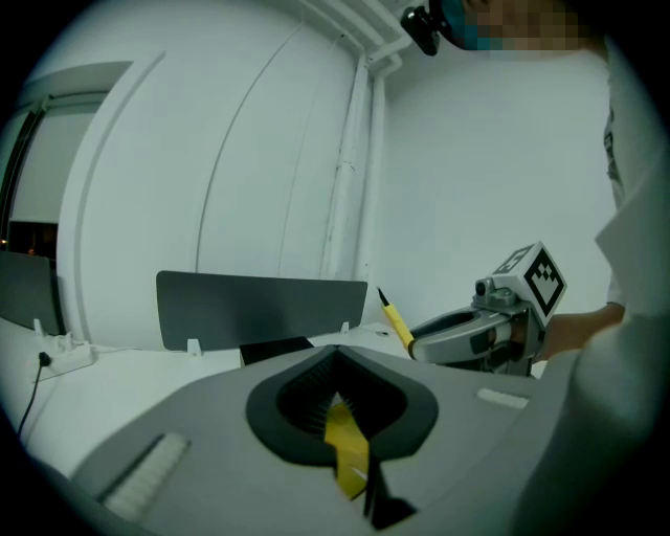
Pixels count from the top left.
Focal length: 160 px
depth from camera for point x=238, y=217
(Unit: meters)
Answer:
I'd say 0.495 m.
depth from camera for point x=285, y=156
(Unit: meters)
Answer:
I'd say 0.561 m.
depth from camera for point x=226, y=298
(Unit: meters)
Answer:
I'd say 0.397 m.
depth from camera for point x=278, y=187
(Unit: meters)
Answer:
I'd say 0.570 m.
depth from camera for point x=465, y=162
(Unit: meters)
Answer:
I'd say 0.634 m.
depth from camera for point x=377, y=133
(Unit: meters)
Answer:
I'd say 0.807 m.
